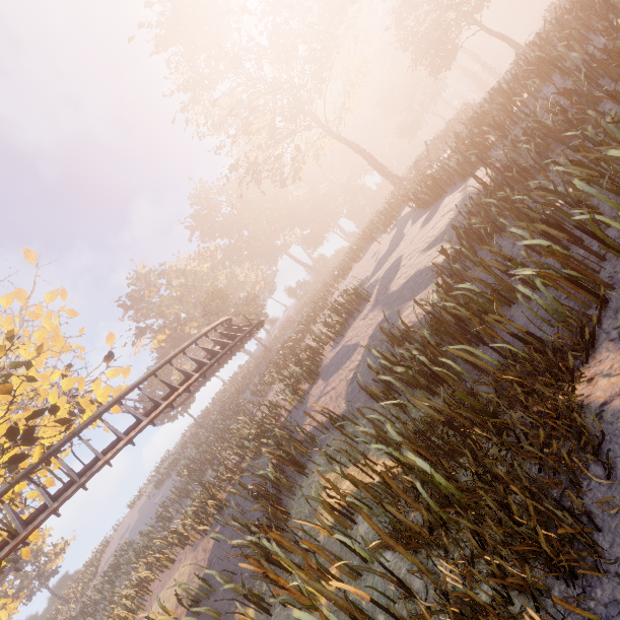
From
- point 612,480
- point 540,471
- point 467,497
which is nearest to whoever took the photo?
point 612,480

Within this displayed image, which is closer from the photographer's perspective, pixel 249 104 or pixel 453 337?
pixel 453 337

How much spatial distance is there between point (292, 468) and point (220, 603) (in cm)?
416

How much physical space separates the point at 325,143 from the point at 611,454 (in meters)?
38.3

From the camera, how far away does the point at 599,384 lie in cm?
351

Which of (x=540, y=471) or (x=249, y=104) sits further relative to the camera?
(x=249, y=104)

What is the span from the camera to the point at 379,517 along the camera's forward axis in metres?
5.85

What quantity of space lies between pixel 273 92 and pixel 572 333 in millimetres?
25485

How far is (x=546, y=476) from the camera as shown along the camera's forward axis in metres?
3.34

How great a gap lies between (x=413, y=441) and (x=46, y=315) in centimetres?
1371

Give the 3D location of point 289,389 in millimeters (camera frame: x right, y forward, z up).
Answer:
(-1013, 16164, -3961)

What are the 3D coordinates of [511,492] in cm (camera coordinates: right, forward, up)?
(225, 361, -204)

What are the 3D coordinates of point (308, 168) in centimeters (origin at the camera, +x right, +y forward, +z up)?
(-24, 7462, 3226)

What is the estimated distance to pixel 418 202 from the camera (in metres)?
17.4

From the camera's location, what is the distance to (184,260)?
55.5m

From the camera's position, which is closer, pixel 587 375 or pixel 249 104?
pixel 587 375

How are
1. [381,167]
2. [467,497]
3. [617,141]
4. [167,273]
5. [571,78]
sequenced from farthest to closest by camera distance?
[167,273] > [381,167] > [571,78] > [617,141] > [467,497]

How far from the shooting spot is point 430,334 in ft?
28.0

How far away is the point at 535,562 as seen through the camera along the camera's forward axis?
2.87 meters

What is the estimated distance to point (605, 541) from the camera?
8.19 ft

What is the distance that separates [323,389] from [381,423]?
17.2 feet

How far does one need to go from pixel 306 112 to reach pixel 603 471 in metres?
30.4

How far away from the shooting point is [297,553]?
7.05 meters
